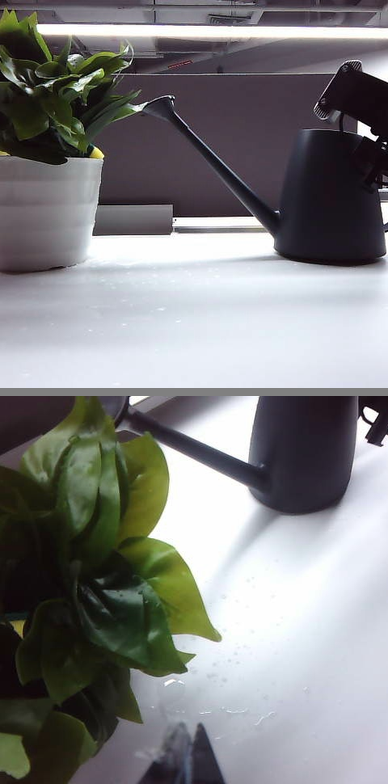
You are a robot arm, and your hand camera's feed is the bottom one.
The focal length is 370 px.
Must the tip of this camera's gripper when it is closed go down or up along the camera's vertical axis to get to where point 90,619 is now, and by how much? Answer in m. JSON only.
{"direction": "up", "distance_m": 0.024}

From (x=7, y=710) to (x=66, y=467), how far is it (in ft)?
0.39

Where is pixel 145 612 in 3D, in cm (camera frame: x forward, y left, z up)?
(18.7, 2.4, -1.2)

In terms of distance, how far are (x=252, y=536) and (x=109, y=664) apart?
315 mm

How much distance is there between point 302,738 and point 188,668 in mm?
132

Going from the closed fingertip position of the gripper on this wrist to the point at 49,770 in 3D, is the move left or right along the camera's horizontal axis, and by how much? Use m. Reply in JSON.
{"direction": "left", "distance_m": 0.057}

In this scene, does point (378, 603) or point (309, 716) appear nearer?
point (309, 716)

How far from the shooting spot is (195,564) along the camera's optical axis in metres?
0.46

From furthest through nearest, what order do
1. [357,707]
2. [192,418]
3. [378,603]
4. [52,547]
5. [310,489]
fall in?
[192,418]
[310,489]
[378,603]
[357,707]
[52,547]

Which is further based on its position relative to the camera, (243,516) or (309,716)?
(243,516)

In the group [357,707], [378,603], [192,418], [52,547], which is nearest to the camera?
[52,547]

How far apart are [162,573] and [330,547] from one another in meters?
0.31

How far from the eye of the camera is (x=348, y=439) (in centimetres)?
41.7

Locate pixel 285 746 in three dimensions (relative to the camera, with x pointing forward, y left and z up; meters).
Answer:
(0.333, -0.085, -0.144)

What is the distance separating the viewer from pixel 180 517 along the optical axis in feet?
1.67

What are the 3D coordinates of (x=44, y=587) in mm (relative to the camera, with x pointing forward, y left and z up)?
(188, 73, 1)

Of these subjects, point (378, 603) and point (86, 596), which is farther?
point (378, 603)

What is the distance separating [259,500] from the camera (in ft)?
1.64

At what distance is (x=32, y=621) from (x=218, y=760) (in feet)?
0.78

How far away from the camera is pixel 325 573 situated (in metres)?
0.42

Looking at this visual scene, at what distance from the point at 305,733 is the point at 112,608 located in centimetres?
24.1

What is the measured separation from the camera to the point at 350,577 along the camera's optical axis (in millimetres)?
417

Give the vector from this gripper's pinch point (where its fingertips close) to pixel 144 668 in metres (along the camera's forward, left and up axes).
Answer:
(0.090, 0.023, -0.001)

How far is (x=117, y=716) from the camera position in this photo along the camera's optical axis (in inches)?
7.92

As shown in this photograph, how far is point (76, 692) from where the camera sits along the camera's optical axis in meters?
0.17

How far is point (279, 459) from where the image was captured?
42.3 cm

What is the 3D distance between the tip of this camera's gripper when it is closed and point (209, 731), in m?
0.28
